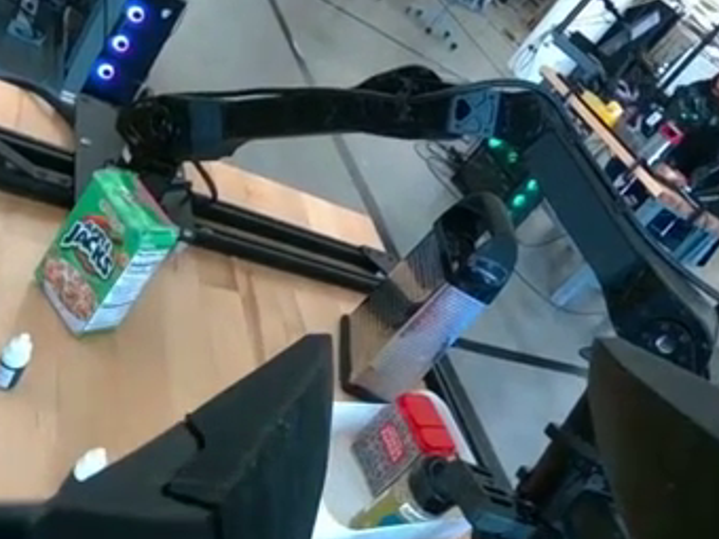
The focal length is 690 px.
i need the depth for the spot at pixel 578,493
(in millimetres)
481 millimetres.
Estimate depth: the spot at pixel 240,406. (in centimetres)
8.0 centimetres.
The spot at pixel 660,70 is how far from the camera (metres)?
4.080 metres.
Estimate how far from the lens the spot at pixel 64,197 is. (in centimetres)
68.8 centimetres.
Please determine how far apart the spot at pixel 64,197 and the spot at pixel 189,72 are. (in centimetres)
240.0 centimetres.
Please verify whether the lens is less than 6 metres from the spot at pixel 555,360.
Yes.
